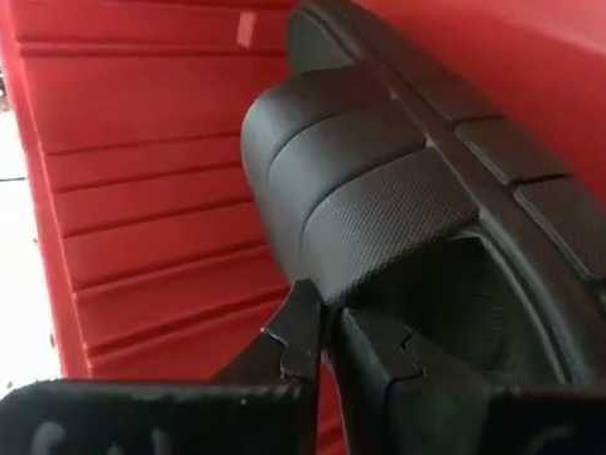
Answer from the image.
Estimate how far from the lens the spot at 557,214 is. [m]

0.094 metres.

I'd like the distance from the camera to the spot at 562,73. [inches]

6.9 inches.

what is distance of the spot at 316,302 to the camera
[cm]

9.0 centimetres.

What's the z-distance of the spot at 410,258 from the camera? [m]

0.091 metres.

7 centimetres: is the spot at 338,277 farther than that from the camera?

Yes.

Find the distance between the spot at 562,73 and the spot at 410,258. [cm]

13.9 centimetres.

